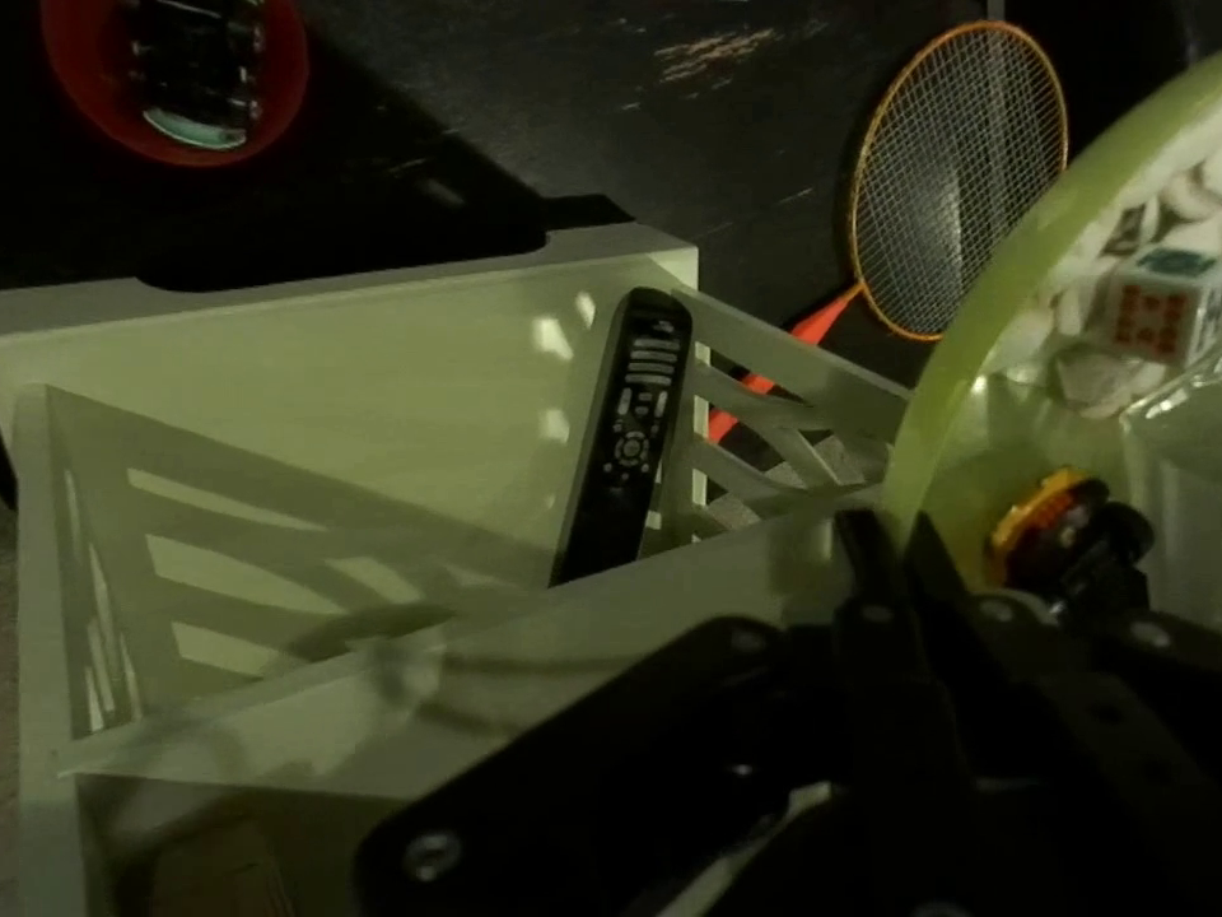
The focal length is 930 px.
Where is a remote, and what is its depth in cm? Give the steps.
Position in the image: (652, 333)
Opposite edges: (590, 434), (665, 451)
Size in pixels = √((665 − 590)² + (451 − 434)²) = 77 px
Physical size ≈ 5.3 cm
Depth = focal length × physical size ÷ size in pixels = 930 × 5.3 ÷ 77 = 64.0 cm
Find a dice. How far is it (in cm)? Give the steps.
Position in the image: (1155, 322)
Opposite edges: (1148, 359), (1172, 248)
Size in pixels = √((1172 − 1148)² + (359 − 248)²) = 114 px
Physical size ≈ 1.9 cm
Depth = focal length × physical size ÷ size in pixels = 930 × 1.9 ÷ 114 = 15.5 cm
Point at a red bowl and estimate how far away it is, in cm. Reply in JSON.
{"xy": [103, 78], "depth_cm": 49.2}
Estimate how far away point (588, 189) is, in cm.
68.5
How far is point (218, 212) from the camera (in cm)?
56.0
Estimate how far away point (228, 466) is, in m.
0.544
